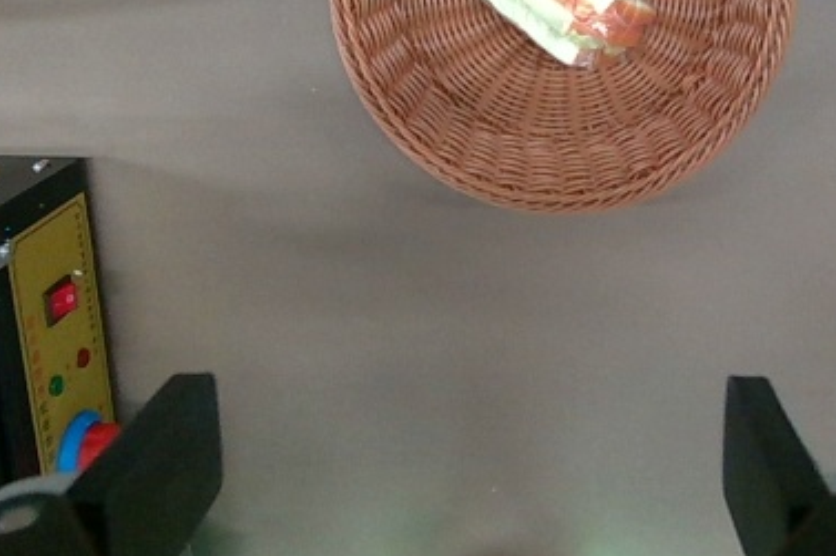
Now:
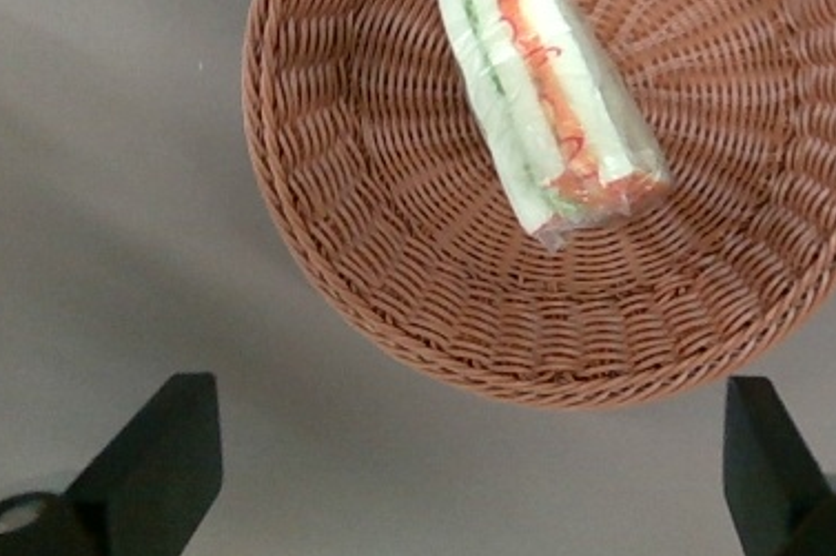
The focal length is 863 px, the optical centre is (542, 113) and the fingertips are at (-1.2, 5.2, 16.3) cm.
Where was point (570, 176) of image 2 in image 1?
[579, 19]
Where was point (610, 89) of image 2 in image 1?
out of view
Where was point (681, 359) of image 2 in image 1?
[716, 122]
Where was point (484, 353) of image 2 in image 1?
[588, 182]
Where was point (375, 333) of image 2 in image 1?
[510, 201]
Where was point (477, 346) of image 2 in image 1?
[582, 180]
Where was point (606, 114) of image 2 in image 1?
out of view
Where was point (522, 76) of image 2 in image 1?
out of view
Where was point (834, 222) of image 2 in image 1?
out of view
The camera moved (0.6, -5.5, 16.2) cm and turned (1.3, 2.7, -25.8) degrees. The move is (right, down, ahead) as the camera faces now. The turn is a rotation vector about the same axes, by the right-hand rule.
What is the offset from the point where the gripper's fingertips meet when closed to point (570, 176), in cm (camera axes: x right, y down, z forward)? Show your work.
In image 1: (579, 19)
Lens distortion: small
Corrected for the turn = (579, 19) rotated by (-1.3, -2.7, 25.8) degrees = (572, 55)
Parallax in y = 55 - 176 = -121 px
Pixels from centre = 55 - 113 = -58 px
Depth = (focal length · move down - pixels from centre · move ahead) / parallax = (863 · (-5.5) - (-58) · 16.2) / (-121) = (-4746.5 - (-939.6)) / (-121) = -3806.9 / (-121) = 31.5 cm
Right of the camera = (x - centre x) · depth / focal length = (570 - 542) · 31.5 / 863 = 1.0 cm
Down from the camera = (y - centre y) · depth / focal length = (176 - 113) · 31.5 / 863 = 2.3 cm
Offset = (right, down, depth) - fingertips = (1.0, 2.3, 31.5) - (-1.2, 5.2, 16.3) = (2.2, -2.9, 15.2) cm
Would closing now pinch that exact spot? no
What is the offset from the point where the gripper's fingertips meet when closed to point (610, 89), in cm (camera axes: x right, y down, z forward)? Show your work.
In image 1: out of view, so can't triangulate
Depth ≈ 34.1 cm
Right of the camera = (x - centre x) · depth / focal length = (610 - 542) · 34.1 / 863 = 2.7 cm
Down from the camera = (y - centre y) · depth / focal length = (89 - 113) · 34.1 / 863 = -0.9 cm
Offset = (right, down, depth) - fingertips = (2.7, -0.9, 34.1) - (-1.2, 5.2, 16.3) = (3.9, -6.1, 17.8) cm
Would closing now pinch that exact spot? no
